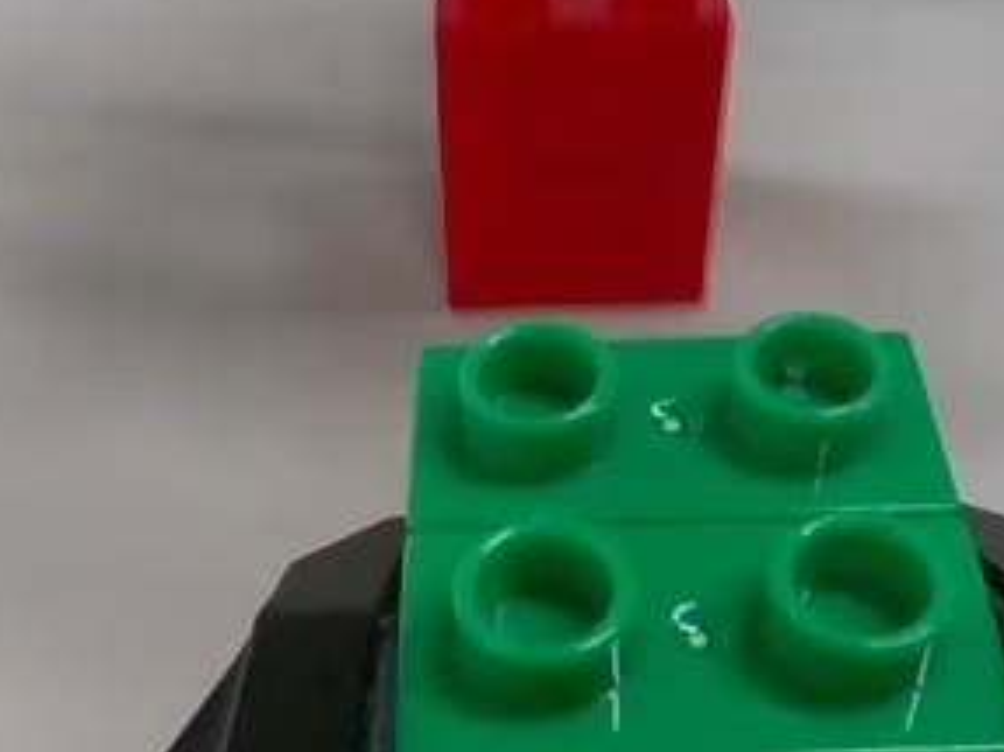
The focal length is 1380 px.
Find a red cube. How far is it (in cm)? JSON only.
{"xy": [585, 85], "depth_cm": 14.5}
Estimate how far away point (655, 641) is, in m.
0.075
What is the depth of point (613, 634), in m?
0.071
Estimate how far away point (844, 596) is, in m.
0.077
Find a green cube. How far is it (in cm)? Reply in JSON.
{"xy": [690, 659], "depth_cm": 7.4}
